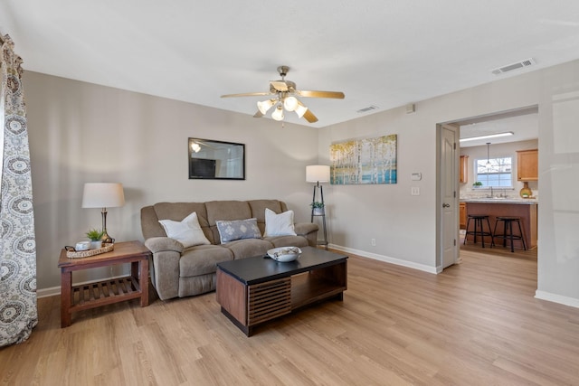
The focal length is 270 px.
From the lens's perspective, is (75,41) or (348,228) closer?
(75,41)

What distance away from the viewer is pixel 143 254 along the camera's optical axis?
2713mm

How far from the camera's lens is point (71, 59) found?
269 cm

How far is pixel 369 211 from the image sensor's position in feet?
15.4

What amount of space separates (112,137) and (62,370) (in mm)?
2581

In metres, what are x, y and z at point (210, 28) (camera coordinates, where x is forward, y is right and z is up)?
(2.17, -0.64, 1.32)

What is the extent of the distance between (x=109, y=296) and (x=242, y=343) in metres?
1.53

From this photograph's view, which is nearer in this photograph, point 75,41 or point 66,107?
point 75,41

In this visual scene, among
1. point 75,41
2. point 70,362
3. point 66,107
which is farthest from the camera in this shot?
point 66,107

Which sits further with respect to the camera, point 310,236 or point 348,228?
point 348,228

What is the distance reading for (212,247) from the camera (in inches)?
127

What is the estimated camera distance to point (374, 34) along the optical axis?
2256 mm

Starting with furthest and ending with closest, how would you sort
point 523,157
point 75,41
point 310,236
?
point 523,157 → point 310,236 → point 75,41

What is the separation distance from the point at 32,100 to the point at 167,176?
1597 mm

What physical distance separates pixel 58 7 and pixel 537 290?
5.09 metres

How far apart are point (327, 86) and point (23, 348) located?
373cm

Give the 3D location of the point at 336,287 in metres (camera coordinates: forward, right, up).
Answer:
(2.84, 0.50, -0.99)

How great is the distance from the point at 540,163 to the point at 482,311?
1.73 metres

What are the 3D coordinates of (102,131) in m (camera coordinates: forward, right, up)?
(3.33, -2.31, 0.76)

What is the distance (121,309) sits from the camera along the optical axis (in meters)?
2.67

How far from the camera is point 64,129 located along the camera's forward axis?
3.11m

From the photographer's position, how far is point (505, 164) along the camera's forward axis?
722 cm

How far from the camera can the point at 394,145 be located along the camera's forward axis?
427 centimetres
